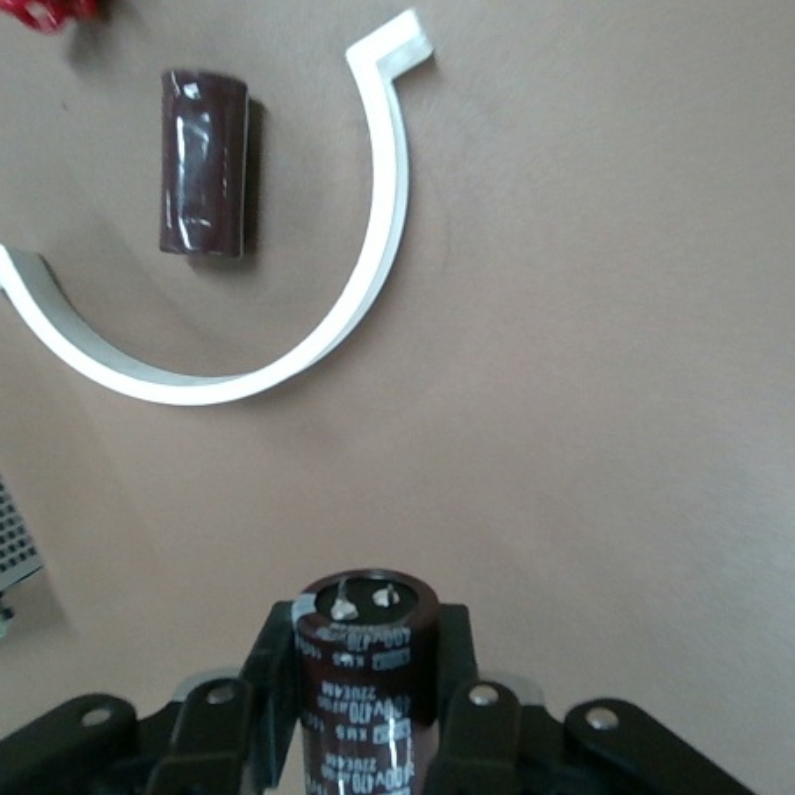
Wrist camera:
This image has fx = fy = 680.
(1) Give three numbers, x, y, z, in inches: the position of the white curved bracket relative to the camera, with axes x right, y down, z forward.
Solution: (-0.2, -4.6, 8.6)
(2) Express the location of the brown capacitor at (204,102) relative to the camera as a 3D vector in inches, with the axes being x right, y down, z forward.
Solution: (-2.8, -4.1, 9.0)
